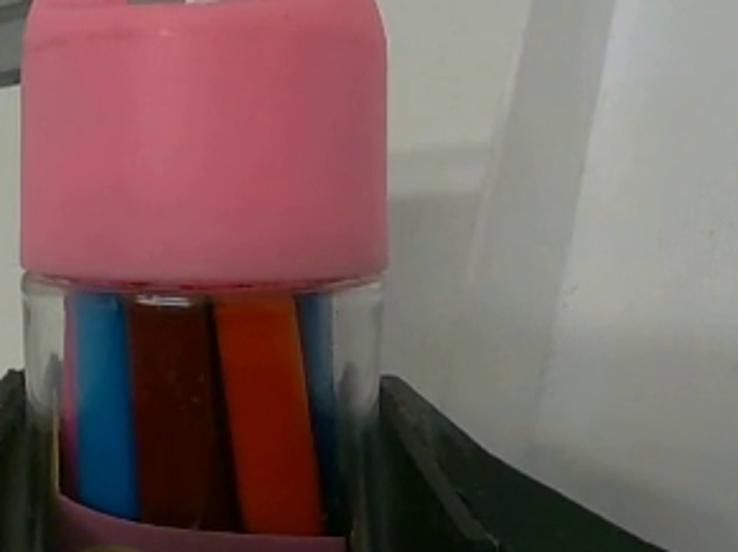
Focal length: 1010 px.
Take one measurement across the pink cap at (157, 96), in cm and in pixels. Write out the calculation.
Real size: about 4.3 cm
Endpoints: (24, 96), (385, 96)
Size in the image = 385 - 24 = 361 px
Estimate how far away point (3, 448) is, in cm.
11.2
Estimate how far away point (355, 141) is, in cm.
11.5
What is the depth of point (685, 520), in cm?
15.4
